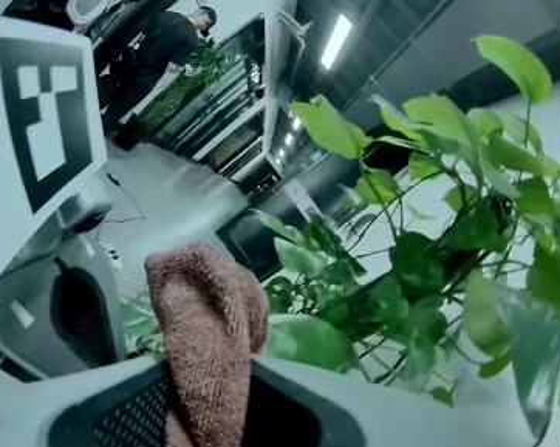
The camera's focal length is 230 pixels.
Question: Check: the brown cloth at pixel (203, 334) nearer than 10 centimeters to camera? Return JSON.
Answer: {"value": true}

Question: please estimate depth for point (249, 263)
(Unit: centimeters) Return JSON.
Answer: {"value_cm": 337.5}

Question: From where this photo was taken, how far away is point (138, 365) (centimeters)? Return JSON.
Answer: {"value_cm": 7.1}

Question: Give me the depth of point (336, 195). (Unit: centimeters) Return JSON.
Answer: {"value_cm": 344.2}

